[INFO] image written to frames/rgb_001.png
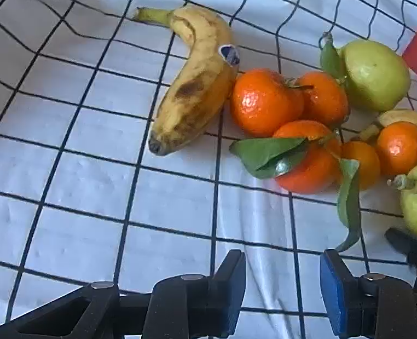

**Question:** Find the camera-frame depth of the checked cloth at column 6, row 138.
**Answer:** 22.5 cm

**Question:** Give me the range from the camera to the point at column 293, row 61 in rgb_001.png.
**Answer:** 35.4 cm

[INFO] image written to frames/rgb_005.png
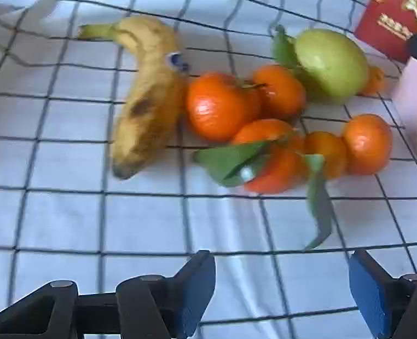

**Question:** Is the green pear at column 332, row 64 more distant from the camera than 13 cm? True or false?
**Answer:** true

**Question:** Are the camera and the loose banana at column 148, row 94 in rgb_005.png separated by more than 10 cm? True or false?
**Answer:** true

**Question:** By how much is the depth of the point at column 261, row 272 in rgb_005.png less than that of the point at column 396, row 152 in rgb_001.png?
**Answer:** 4.3 cm

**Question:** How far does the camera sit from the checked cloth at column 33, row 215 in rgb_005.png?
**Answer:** 21.3 cm

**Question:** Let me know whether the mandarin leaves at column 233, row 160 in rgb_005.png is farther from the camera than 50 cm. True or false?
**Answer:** false

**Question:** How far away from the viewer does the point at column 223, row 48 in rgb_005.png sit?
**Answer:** 35.2 cm

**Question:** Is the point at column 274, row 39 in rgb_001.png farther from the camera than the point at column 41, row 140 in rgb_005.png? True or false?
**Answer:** true

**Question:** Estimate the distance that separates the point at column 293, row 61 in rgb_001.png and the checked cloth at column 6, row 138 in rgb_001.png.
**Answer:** 24.8 cm

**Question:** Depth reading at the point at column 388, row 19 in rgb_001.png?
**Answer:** 39.8 cm

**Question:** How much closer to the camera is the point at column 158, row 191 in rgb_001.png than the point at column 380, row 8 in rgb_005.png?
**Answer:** 15.9 cm

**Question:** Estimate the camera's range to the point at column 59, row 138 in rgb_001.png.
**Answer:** 23.7 cm

